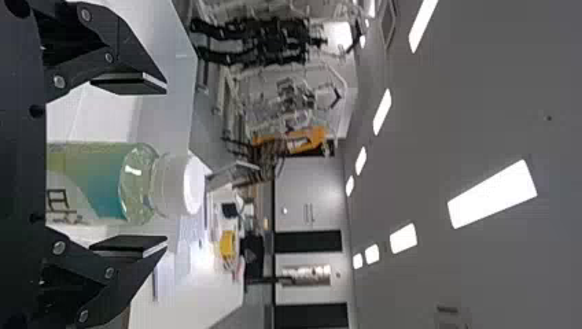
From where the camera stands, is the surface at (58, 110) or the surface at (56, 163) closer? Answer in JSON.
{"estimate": "surface at (56, 163)"}
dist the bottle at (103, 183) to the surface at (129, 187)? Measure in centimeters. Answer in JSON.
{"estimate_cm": 1.4}
